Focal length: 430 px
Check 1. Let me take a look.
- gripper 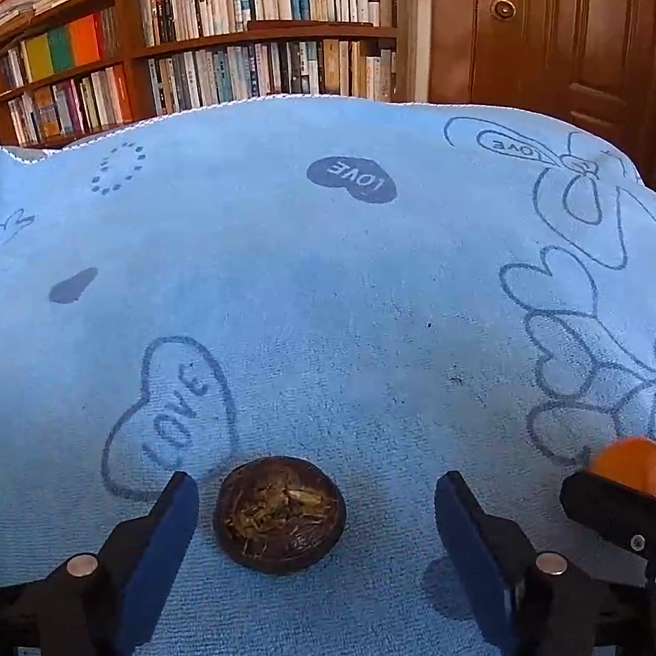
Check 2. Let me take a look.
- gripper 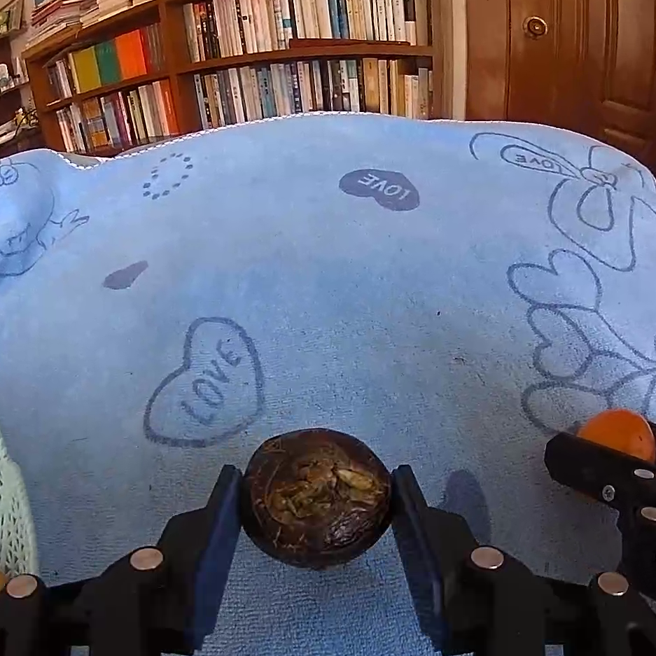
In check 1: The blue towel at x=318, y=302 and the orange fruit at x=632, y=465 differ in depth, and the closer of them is the orange fruit.
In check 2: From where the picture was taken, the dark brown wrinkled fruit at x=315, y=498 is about 10 cm away.
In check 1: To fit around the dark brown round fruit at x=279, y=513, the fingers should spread 4 cm.
